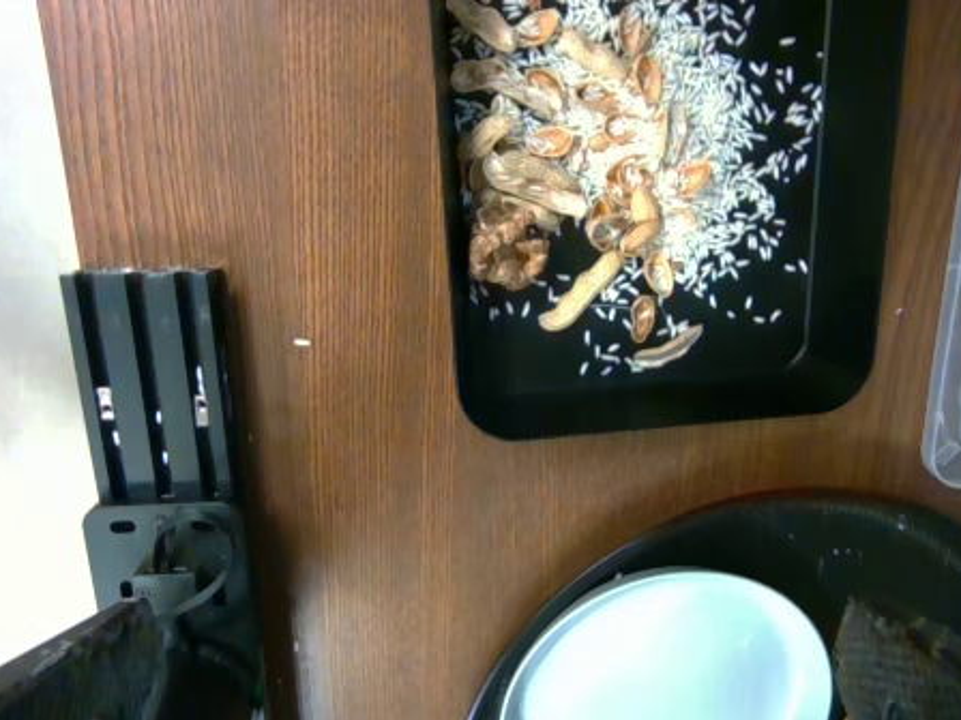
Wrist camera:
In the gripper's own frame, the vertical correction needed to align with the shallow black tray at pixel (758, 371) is 73 mm down.
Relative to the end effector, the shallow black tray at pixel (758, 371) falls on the right.
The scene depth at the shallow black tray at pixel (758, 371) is 347 mm.
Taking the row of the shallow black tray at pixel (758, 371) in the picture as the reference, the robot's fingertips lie below it.
